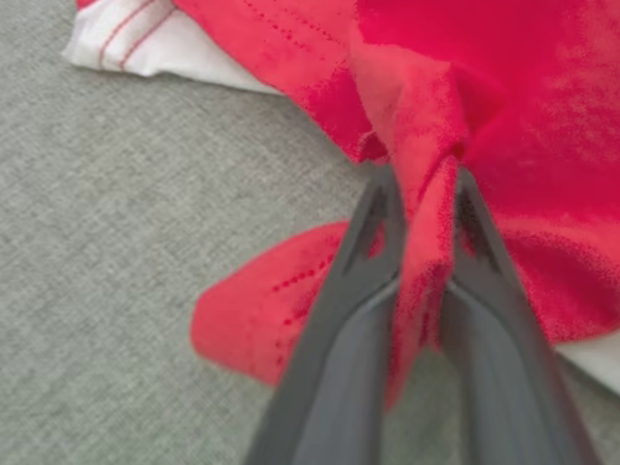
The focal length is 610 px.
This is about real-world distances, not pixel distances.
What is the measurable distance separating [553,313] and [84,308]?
86mm

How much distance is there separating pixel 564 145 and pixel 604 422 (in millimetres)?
49

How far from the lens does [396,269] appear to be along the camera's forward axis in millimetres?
80

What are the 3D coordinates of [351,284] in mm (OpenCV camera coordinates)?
(5, 7, 79)

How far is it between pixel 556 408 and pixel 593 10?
0.060m

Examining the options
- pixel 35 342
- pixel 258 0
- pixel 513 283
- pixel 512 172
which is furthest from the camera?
pixel 258 0

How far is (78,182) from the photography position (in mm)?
141

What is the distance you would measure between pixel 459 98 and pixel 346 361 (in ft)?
0.181

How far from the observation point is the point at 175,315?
121mm

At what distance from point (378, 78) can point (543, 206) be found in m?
0.037

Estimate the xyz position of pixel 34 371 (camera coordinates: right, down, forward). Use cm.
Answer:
(-4.9, 2.4, 11.9)

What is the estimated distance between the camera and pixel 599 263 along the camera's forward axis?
0.279ft

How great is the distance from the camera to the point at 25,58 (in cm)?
16.6

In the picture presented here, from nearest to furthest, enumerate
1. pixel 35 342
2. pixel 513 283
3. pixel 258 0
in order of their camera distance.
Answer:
1. pixel 513 283
2. pixel 35 342
3. pixel 258 0

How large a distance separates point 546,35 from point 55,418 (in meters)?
0.106

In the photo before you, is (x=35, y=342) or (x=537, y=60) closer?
(x=537, y=60)

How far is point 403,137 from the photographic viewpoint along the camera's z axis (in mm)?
97

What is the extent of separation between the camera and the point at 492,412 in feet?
0.209

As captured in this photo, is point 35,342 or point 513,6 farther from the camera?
point 35,342

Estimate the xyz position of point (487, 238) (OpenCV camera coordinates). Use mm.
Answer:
(25, 1, 83)

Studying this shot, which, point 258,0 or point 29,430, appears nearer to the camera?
point 29,430

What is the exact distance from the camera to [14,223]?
5.38 inches

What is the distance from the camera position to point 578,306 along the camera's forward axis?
0.306 ft
